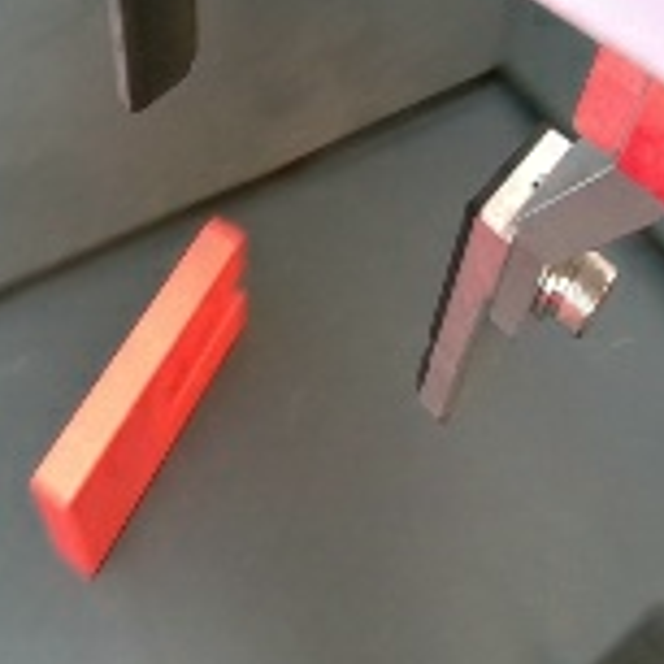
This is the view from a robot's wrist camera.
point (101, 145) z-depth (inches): 11.4
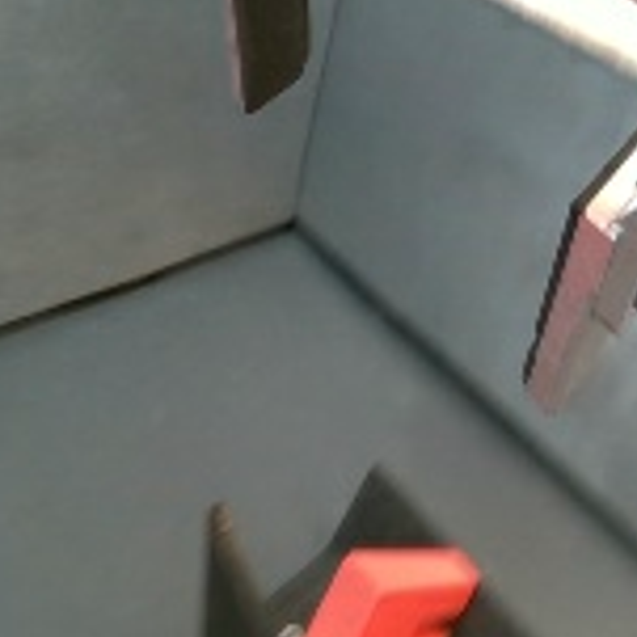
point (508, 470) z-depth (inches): 15.7
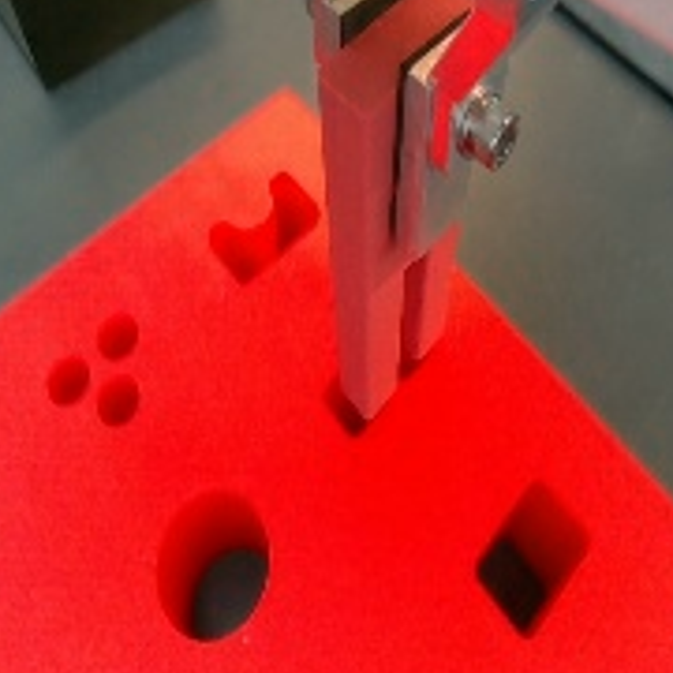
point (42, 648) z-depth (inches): 7.0
